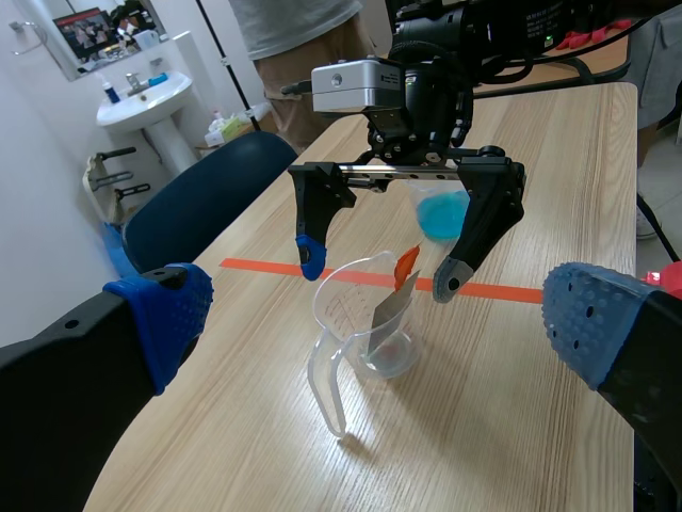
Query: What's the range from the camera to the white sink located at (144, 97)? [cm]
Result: 234
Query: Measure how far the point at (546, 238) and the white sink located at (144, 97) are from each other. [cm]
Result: 247
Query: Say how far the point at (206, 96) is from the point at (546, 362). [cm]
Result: 248
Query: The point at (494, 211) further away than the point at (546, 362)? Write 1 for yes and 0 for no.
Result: 0
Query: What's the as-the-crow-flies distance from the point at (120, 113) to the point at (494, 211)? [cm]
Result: 250
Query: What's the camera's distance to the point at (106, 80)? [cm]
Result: 236
